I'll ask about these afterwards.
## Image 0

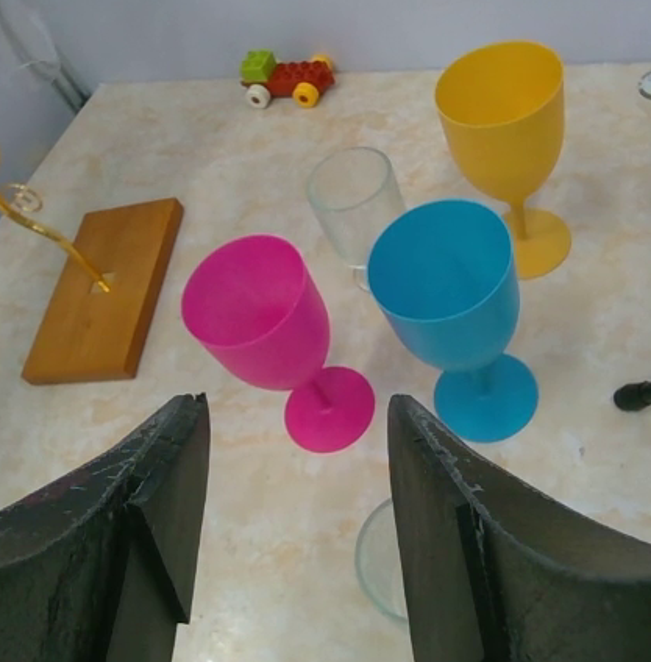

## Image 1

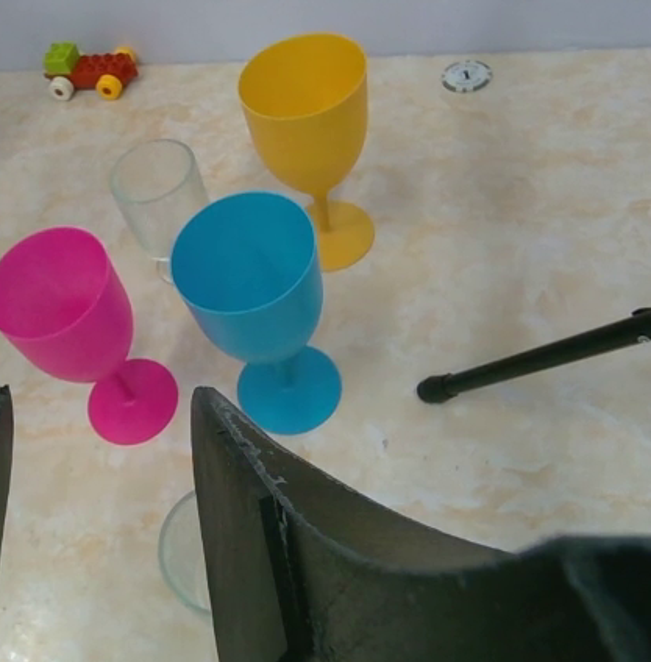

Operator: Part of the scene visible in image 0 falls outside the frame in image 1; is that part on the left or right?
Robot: Left
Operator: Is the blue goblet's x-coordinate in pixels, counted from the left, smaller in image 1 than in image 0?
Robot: Yes
